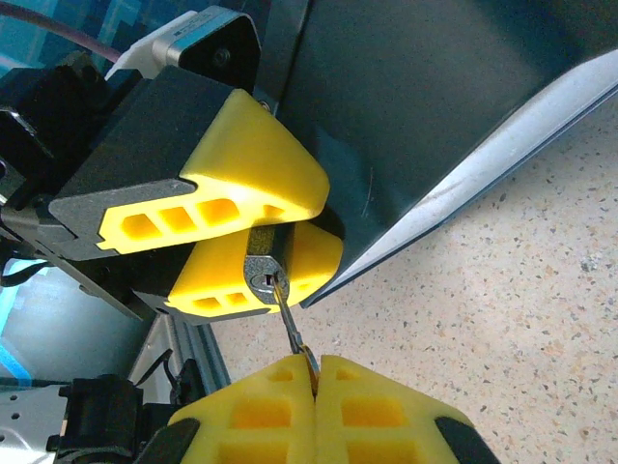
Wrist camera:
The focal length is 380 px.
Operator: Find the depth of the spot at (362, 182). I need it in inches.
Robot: Depth: 4.1 in.
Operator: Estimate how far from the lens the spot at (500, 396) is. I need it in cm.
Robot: I'd estimate 20.1 cm.
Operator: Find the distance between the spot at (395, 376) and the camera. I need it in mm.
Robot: Approximately 258 mm.
